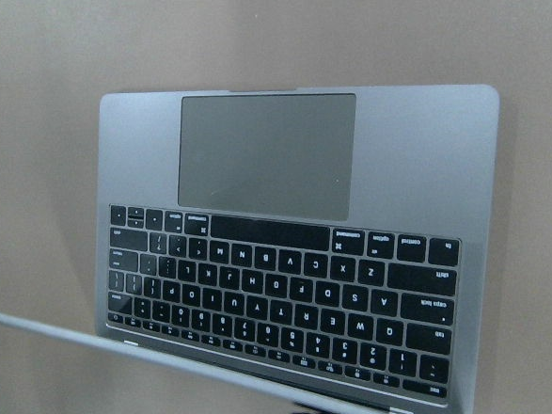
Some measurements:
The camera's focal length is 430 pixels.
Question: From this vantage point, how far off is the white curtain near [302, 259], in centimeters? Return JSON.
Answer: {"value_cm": null}

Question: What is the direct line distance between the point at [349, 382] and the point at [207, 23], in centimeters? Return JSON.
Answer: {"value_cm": 28.3}

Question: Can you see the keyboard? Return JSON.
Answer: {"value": true}

